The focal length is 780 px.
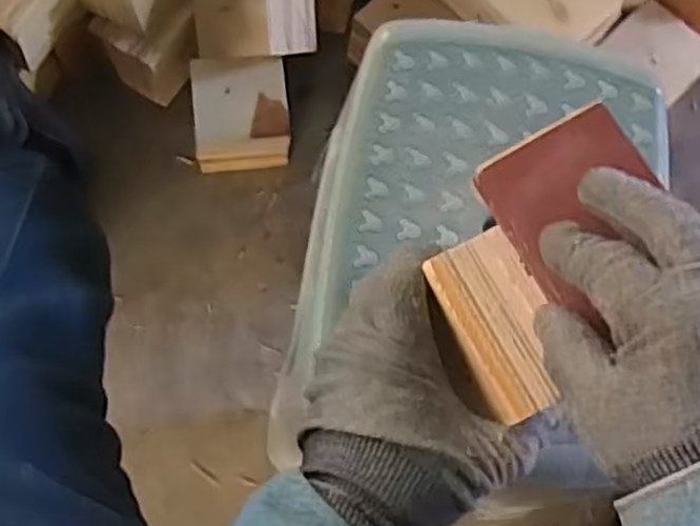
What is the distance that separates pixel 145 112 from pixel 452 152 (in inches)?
17.37

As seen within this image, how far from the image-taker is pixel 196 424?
768 mm

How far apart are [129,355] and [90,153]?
219 mm

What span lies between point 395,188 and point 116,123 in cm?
43.3

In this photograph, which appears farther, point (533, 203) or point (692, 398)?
point (533, 203)

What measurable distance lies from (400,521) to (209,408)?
43.1 centimetres

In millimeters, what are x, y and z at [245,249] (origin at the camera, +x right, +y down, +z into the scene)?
(-111, -14, 820)

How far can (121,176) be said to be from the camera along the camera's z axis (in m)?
0.83

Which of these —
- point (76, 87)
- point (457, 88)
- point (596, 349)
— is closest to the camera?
point (596, 349)

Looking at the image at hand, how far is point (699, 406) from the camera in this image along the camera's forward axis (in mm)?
296

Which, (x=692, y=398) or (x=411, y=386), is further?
(x=411, y=386)

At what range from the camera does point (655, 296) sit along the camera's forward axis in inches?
12.37

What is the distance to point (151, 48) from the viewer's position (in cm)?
77.3

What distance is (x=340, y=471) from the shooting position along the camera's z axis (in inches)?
15.04

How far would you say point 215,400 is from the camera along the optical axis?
0.77 metres

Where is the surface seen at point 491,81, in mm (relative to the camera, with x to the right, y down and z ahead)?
(97, -126, 544)

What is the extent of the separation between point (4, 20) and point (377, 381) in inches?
19.67

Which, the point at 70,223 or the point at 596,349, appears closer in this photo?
the point at 596,349

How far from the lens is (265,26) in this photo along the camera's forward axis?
73.7 centimetres

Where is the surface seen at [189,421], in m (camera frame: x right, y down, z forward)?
(-0.159, 0.156, 0.770)

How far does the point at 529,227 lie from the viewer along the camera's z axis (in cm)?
39.3

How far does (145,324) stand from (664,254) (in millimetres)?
569

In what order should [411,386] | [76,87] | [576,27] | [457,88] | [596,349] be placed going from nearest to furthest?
1. [596,349]
2. [411,386]
3. [457,88]
4. [576,27]
5. [76,87]
